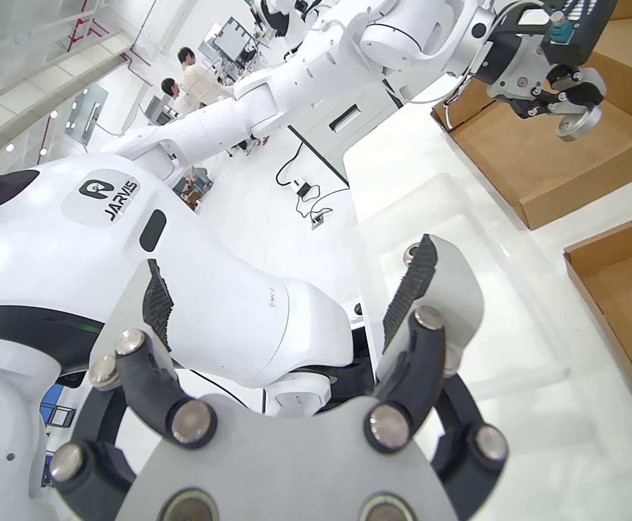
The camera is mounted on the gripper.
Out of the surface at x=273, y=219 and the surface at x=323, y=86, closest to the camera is the surface at x=323, y=86.
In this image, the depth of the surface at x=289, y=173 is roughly 251.1cm.
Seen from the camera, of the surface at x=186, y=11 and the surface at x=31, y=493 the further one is the surface at x=186, y=11.
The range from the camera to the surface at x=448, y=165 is 53.0cm.
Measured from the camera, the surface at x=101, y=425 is 6.0cm away.
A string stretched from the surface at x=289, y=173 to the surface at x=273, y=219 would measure 50.1cm.
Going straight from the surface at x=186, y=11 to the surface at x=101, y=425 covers 644.3cm.
